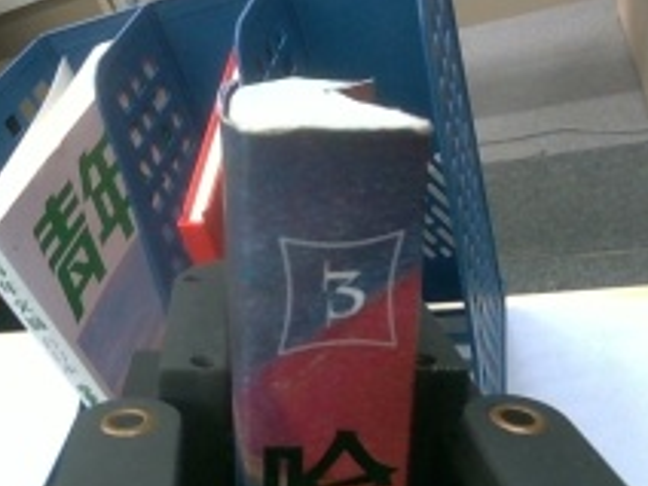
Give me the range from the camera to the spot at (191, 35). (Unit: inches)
15.5 in.
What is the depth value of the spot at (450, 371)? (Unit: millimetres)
79 mm.
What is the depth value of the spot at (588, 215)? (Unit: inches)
58.7 in.
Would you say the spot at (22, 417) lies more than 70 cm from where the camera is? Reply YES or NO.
NO.
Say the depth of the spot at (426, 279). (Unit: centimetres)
49.5 cm.
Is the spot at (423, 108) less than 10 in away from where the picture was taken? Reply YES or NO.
NO.
